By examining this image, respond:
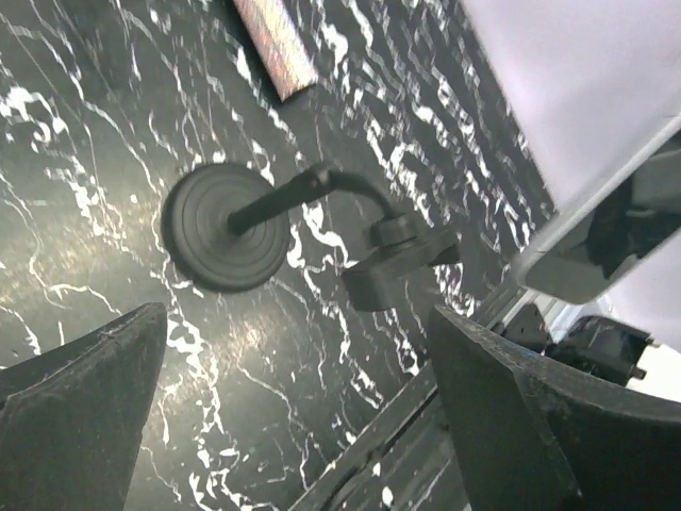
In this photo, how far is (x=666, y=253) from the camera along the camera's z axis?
0.684 metres

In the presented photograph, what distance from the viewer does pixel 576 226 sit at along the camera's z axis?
18.9 cm

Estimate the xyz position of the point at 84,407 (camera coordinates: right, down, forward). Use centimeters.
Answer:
(-5.2, 3.1, 8.9)

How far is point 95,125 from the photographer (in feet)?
1.112

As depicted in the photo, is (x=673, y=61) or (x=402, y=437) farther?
(x=673, y=61)

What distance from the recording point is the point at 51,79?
0.325m

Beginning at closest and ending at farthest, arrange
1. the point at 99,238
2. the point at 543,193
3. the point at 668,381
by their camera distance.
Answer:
the point at 99,238, the point at 668,381, the point at 543,193

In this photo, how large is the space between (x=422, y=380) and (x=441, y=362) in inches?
15.14

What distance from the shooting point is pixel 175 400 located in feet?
1.130

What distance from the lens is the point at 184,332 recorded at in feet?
1.171

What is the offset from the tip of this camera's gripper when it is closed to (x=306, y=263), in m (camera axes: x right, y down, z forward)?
(-0.018, -0.011, 0.288)

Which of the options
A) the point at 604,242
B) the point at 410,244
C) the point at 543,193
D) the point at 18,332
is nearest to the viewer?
the point at 604,242

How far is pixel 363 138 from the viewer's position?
0.504 m

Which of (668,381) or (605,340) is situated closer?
(668,381)

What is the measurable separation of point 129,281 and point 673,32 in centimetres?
64.1

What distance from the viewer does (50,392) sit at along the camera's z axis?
77mm

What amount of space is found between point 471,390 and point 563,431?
3.8 centimetres

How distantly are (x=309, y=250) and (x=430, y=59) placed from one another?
1.047 feet

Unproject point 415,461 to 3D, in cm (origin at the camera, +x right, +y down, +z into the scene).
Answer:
(7.7, 21.3, 48.2)

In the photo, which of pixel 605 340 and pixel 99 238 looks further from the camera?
pixel 605 340

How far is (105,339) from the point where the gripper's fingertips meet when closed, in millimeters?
61

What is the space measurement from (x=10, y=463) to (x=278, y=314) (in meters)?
0.344

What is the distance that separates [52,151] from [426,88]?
0.427 metres

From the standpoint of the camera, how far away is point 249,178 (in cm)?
39.8

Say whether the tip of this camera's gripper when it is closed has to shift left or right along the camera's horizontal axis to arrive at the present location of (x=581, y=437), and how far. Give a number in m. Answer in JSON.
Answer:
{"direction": "right", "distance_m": 0.050}

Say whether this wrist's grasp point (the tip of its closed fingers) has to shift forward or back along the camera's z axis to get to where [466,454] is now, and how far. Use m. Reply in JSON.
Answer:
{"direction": "back", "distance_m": 0.032}

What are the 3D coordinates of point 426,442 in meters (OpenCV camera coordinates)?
(0.090, 0.199, 0.496)
